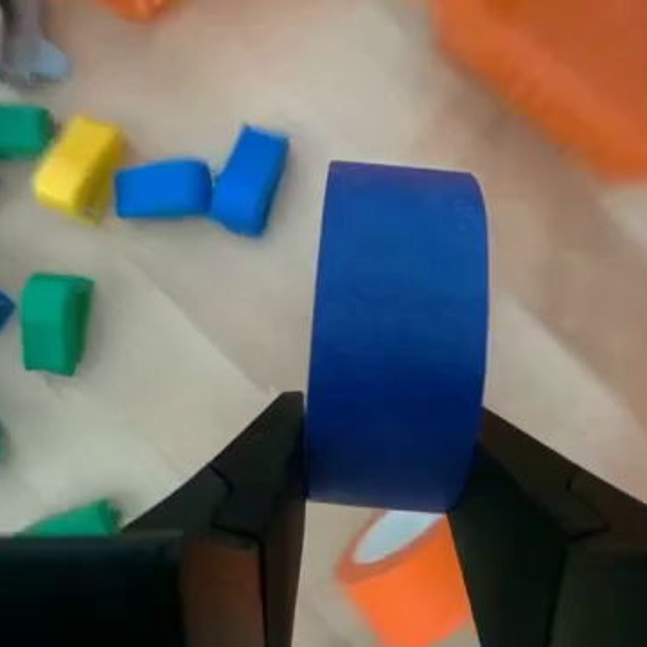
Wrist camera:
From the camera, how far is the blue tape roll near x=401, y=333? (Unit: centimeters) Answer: 8.0 centimetres
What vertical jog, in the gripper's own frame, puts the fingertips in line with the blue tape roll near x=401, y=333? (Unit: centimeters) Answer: 2.6 centimetres up
